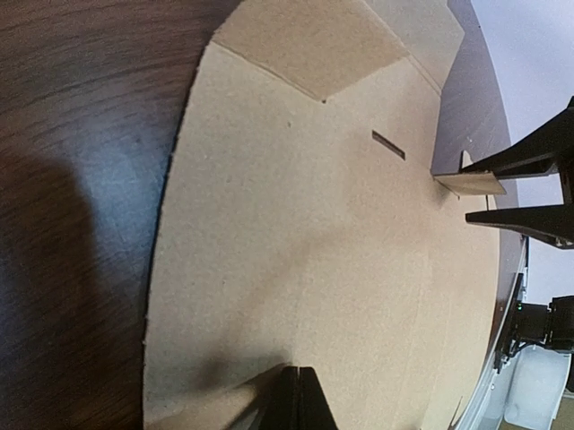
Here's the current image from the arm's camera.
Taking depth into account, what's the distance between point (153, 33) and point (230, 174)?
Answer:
4.6 cm.
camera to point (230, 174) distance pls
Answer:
7.5 cm.
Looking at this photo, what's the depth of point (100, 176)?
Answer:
6.1 cm.
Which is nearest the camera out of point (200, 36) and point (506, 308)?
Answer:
Point (200, 36).
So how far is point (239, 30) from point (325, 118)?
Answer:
4.0 cm.
